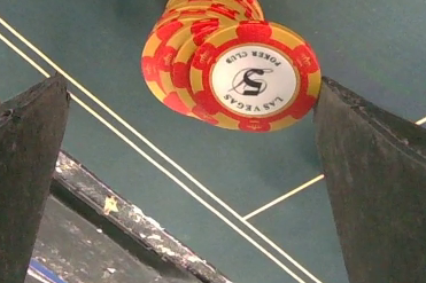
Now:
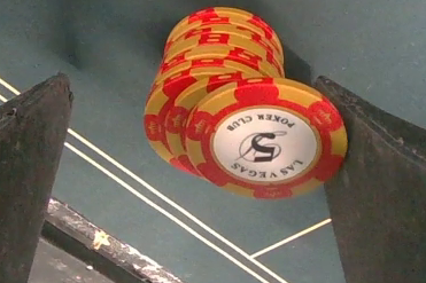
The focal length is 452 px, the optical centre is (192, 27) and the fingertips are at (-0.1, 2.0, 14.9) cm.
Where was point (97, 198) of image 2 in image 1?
[106, 157]
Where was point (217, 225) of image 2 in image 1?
[211, 184]
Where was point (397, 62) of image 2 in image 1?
[363, 27]
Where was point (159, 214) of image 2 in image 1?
[160, 173]
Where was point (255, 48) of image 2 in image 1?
[235, 6]
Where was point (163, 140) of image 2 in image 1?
[157, 80]
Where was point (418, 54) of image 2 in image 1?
[380, 20]
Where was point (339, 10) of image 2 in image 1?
out of view
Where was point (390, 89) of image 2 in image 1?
[358, 53]
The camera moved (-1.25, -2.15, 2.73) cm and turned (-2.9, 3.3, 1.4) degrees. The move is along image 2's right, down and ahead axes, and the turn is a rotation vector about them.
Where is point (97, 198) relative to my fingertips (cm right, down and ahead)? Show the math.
Match in image 1: (106, 157)
Lens distortion: small
Corrected for the turn = (106, 157) rotated by (2.9, -3.3, -1.4) degrees = (83, 136)
Disparity in y = 136 − 198 = -62 px
Pixels from centre = 136 − 27 = 109 px
Depth = (focal length × move down − pixels from centre × move ahead) ÷ disparity = (452 × (-2.15) − 109 × 2.73) ÷ (-62) = (-971.8 − 297.57) ÷ (-62) = -1269.37 ÷ (-62) = 20.5 cm
Right of the camera = (x − centre x) × depth ÷ focal length = (97 − 192) × 20.5 ÷ 452 = -4.3 cm
Down from the camera = (y − centre y) × depth ÷ focal length = (198 − 27) × 20.5 ÷ 452 = 7.8 cm
Offset = (right, down, depth) − fingertips = (-4.3, 7.8, 20.5) − (-0.1, 2.0, 14.9) = (-4.2, 5.8, 5.6) cm
Between the fingers? no
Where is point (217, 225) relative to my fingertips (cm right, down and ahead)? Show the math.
Match in image 1: (211, 184)
Lens distortion: small
Corrected for the turn = (211, 184) rotated by (2.9, -3.3, -1.4) degrees = (188, 158)
Disparity in y = 158 − 225 = -67 px
Pixels from centre = 158 − 27 = 131 px
Depth = (focal length × move down − pixels from centre × move ahead) ÷ disparity = (452 × (-2.15) − 131 × 2.73) ÷ (-67) = (-971.8 − 357.63) ÷ (-67) = -1329.43 ÷ (-67) = 19.8 cm
Right of the camera = (x − centre x) × depth ÷ focal length = (217 − 192) × 19.8 ÷ 452 = 1.1 cm
Down from the camera = (y − centre y) × depth ÷ focal length = (225 − 27) × 19.8 ÷ 452 = 8.7 cm
Offset = (right, down, depth) − fingertips = (1.1, 8.7, 19.8) − (-0.1, 2.0, 14.9) = (1.2, 6.7, 4.9) cm
Between the fingers? no
